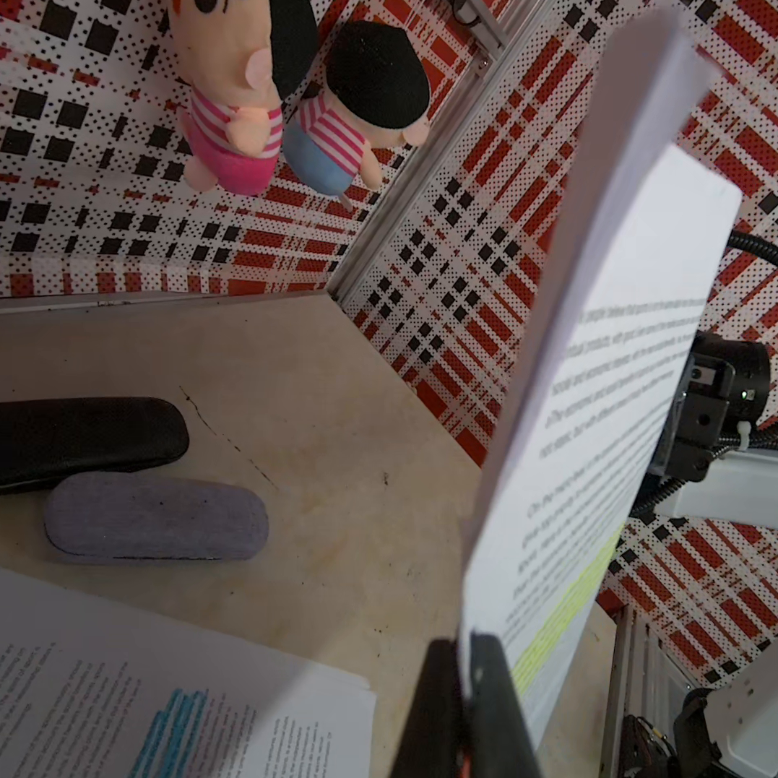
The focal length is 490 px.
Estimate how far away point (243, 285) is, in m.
0.727
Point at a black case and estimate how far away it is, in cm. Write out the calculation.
Position in the image: (11, 444)
Endpoints: (59, 398), (69, 475)
Span in the image = sqrt((69 - 59)^2 + (475 - 398)^2) = 78 px
True span: about 5.8 cm
Distance from the camera = focal length * true span / span in the image = 490 * 5.8 / 78 = 36.4 cm
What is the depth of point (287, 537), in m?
0.483
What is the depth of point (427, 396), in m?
0.910
